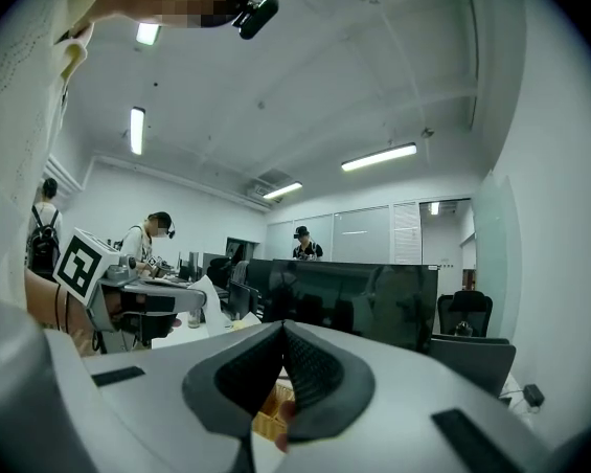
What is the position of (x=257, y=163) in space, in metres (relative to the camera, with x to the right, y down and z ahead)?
(-0.886, -1.749, 3.548)

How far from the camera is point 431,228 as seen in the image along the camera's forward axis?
2174 mm

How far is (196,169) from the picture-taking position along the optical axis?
10.839ft

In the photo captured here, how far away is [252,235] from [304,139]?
116.46 inches

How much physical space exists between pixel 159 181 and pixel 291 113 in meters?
3.193

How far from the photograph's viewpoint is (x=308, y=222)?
3.698 meters

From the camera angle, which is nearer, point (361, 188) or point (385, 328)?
point (385, 328)

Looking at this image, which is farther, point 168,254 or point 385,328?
point 168,254

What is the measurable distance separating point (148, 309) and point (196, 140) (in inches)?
145.71

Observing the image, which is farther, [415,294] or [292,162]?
[292,162]

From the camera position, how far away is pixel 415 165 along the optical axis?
233.0cm

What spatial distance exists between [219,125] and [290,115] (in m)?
1.276

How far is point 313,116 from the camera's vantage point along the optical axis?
7.572 feet

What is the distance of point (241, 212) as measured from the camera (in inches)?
169.31

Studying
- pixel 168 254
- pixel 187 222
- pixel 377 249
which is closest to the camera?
pixel 377 249

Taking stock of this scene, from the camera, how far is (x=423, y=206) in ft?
7.495

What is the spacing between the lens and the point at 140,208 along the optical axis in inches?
100.67

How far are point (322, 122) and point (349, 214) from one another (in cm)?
175.8

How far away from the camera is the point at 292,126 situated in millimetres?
2507

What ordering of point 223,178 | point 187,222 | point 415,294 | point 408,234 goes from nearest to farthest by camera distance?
point 415,294 < point 408,234 < point 187,222 < point 223,178

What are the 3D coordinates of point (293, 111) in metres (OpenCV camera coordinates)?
(-0.012, -2.043, 2.213)

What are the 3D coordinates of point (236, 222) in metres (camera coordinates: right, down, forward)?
(-1.618, -0.398, 4.203)

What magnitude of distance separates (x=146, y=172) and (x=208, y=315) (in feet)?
13.912
